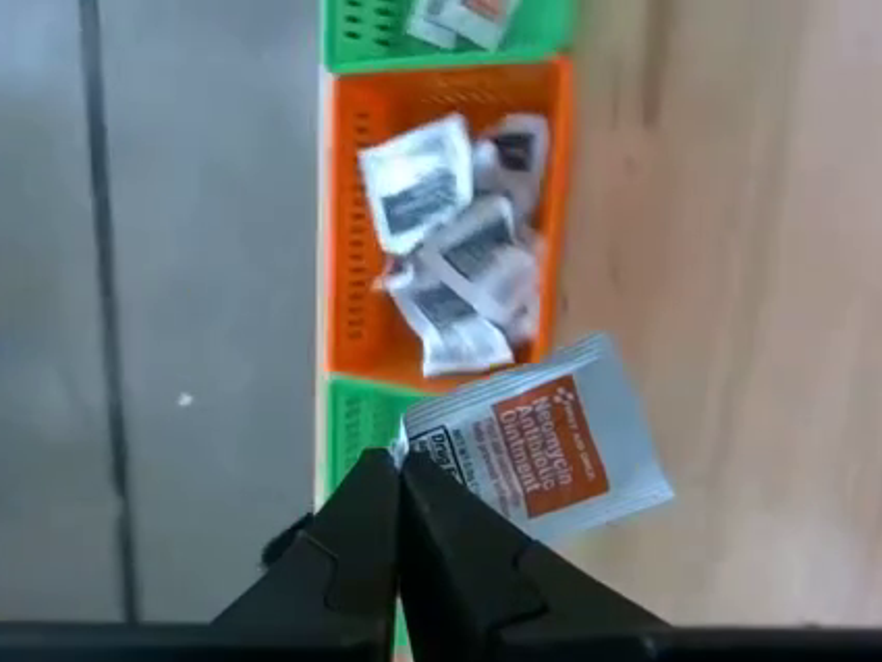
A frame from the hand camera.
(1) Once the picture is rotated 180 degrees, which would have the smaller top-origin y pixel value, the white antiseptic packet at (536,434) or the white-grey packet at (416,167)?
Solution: the white antiseptic packet
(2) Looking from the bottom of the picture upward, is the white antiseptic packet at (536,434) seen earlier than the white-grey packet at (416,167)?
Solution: yes
